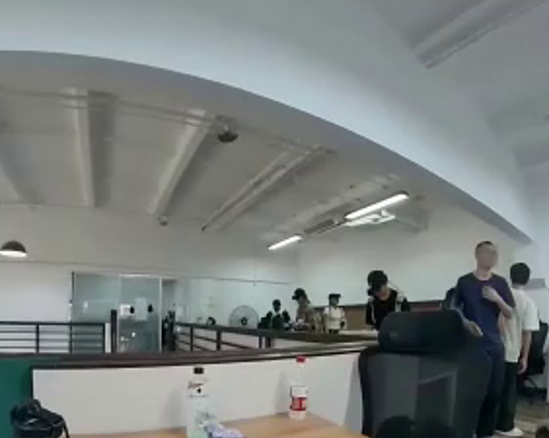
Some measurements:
The surface at (143, 115) lies at roughly 3.20 m from the camera.
Measured from the camera, the closer of the surface at (4, 102) and the surface at (273, 164) is the surface at (4, 102).
The range from the camera to the surface at (205, 265) is 5.54 m.
The surface at (291, 170) is at a depth of 4.44 m.
